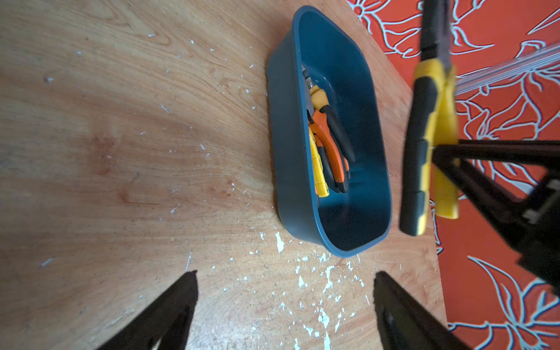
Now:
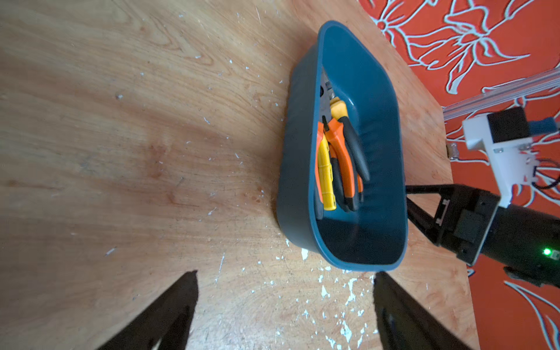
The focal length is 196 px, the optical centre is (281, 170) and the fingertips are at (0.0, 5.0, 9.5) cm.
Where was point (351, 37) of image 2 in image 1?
[328, 23]
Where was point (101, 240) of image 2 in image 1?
[33, 251]
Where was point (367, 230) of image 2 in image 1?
[356, 212]
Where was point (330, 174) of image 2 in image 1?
[320, 163]
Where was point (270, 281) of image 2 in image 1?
[243, 277]
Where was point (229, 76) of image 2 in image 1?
[191, 58]
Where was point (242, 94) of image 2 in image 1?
[206, 79]
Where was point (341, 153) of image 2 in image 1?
[327, 142]
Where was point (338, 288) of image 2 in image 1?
[316, 276]
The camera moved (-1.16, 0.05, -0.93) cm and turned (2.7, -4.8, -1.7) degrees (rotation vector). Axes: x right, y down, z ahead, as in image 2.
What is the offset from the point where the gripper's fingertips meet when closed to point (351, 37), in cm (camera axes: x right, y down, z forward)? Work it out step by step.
In image 1: (328, 23)
Lens distortion: small
With the camera's turn undone = (328, 23) rotated by (-2.7, 4.8, 1.7) degrees = (348, 35)
Disparity in x = 348 - 351 = -3 px, too small to triangulate
Depth ≈ 23.5 cm
Right of the camera ≈ 8.4 cm
Down from the camera ≈ -15.0 cm
Offset = (right, down, depth) - fingertips = (8.4, -15.0, 23.5) - (0.0, 5.0, 9.5) = (8.4, -20.0, 14.0) cm
Between the fingers? no
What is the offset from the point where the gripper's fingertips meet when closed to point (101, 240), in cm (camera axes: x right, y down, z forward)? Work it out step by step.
In image 1: (33, 251)
Lens distortion: small
With the camera's turn undone = (33, 251) rotated by (-2.7, 4.8, 1.7) degrees = (66, 247)
Disparity in x = 66 - 101 = -35 px
Pixels from centre = 66 - 281 = -215 px
Depth = (focal length * move right - pixels from centre * move ahead) / disparity = (196 * (-1.16) - (-215) * (-0.93)) / (-35) = (-227.36 - 199.95) / (-35) = -427.31 / (-35) = 12.2 cm
Right of the camera ≈ -11.3 cm
Down from the camera ≈ 4.1 cm
Offset = (right, down, depth) - fingertips = (-11.3, 4.1, 12.2) - (0.0, 5.0, 9.5) = (-11.3, -0.9, 2.7) cm
Between the fingers? no
